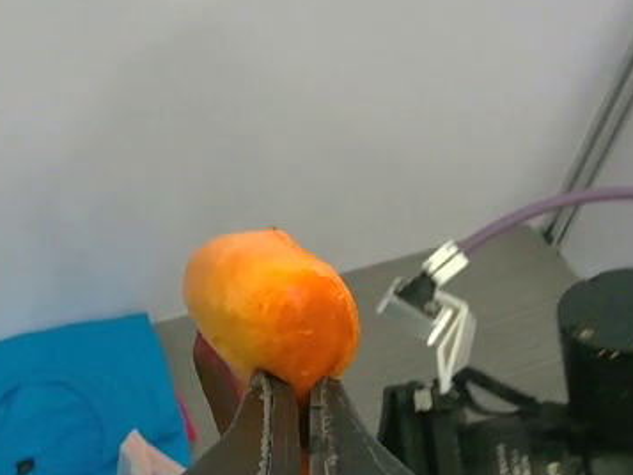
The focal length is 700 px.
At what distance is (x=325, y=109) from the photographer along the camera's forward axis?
0.731m

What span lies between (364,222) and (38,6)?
1.514 ft

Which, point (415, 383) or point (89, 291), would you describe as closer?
point (415, 383)

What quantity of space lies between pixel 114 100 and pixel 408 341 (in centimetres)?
45.1

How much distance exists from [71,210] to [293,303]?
0.593 meters

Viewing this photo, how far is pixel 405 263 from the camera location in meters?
0.963

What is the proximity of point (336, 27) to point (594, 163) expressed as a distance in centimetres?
48.1

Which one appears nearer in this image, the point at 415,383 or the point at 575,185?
the point at 415,383

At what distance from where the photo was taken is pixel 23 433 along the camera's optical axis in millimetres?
667

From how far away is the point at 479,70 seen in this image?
79.3 centimetres

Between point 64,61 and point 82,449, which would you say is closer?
point 64,61

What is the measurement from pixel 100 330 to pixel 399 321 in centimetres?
49.3

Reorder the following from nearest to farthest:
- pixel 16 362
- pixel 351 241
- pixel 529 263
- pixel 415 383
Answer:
1. pixel 415 383
2. pixel 16 362
3. pixel 351 241
4. pixel 529 263

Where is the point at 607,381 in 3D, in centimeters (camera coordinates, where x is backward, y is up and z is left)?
(-27.1, -5.7, -11.5)

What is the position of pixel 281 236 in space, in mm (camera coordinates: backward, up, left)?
(-147, 0, 7)

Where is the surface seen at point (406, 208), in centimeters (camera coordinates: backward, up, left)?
(-90.1, 3.6, -11.6)

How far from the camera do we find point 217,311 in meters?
0.138

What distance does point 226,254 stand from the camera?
144mm

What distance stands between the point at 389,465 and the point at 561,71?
846mm

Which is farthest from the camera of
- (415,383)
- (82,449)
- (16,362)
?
(16,362)

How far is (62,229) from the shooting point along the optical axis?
684mm

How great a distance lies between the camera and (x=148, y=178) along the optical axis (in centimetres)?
69.0

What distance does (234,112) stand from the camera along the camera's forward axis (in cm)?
68.4
